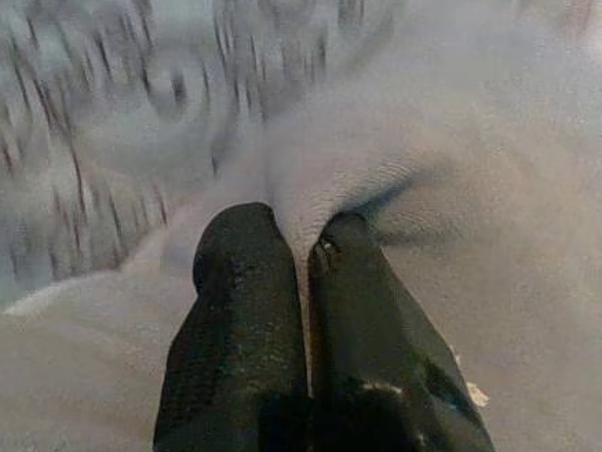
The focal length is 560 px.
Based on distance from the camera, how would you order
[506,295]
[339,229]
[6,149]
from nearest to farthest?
[339,229] < [506,295] < [6,149]

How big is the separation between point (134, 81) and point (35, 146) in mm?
40

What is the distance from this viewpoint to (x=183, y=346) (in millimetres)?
67

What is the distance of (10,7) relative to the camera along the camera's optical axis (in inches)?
5.92

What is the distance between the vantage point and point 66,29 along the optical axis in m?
0.161

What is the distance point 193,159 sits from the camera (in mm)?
193

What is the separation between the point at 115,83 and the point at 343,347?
0.447ft

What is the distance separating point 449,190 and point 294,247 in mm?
38

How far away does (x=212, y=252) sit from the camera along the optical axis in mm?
79

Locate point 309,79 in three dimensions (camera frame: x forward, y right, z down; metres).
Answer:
(0.238, 0.004, -0.062)

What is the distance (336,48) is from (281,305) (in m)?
0.207

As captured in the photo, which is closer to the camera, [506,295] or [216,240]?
[216,240]

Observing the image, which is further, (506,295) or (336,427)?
(506,295)

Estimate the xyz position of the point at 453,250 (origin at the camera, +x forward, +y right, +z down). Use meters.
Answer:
(0.105, 0.027, 0.004)

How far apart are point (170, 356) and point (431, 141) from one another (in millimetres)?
67

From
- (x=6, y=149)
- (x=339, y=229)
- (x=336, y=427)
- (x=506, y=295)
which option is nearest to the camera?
(x=336, y=427)

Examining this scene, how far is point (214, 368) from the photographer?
0.062 m

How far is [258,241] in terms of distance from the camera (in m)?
0.080

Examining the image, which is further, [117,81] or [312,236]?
[117,81]

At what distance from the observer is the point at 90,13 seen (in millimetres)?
167

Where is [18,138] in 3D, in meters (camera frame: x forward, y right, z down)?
(0.149, -0.078, -0.024)

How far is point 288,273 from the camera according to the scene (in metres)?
0.076

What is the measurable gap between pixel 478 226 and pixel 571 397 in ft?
0.105
